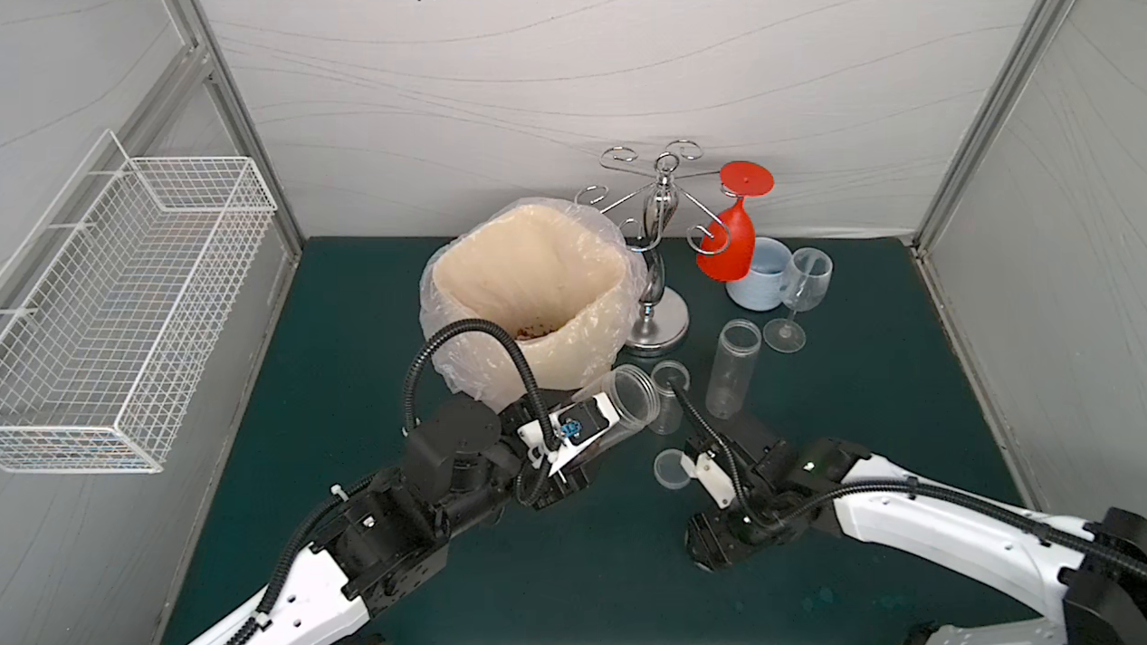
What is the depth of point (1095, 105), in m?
0.878
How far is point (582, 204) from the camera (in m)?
0.897
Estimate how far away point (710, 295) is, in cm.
115.5
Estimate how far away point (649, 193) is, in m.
0.908
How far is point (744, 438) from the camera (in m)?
0.674
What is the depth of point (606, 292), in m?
0.816
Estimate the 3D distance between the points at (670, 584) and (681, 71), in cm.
73.0
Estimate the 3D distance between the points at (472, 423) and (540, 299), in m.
0.503
